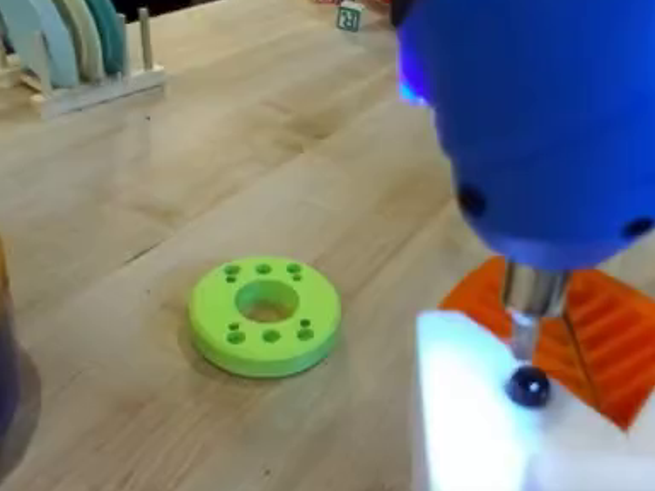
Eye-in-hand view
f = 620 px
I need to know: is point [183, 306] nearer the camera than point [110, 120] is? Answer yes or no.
yes
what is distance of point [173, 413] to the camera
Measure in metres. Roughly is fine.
0.33 metres
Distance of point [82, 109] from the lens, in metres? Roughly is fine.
0.57 metres
